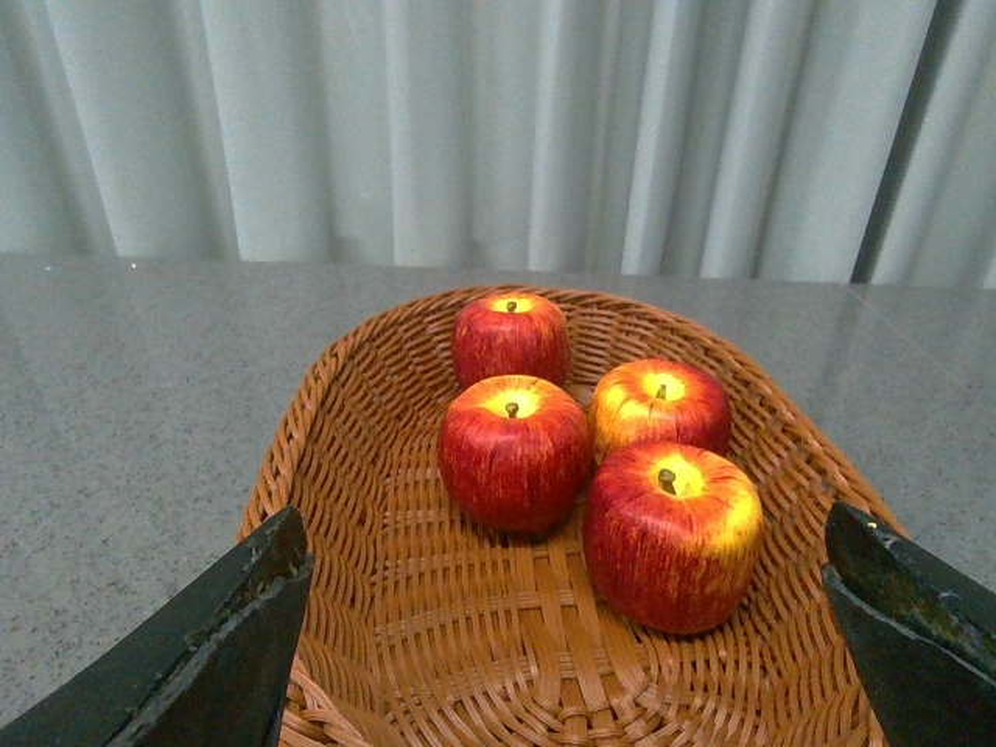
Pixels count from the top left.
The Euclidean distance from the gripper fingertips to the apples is 15.9 centimeters.
